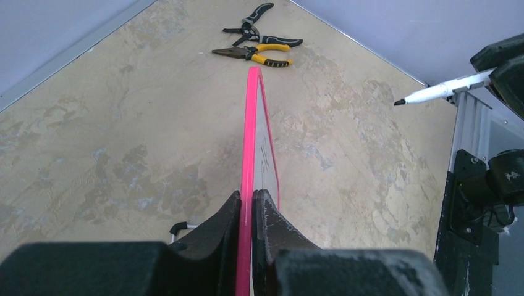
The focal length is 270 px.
the depth at the marker? Use m.
Answer:
0.169
does the tool need to go right to center on the marker
Answer:
Yes.
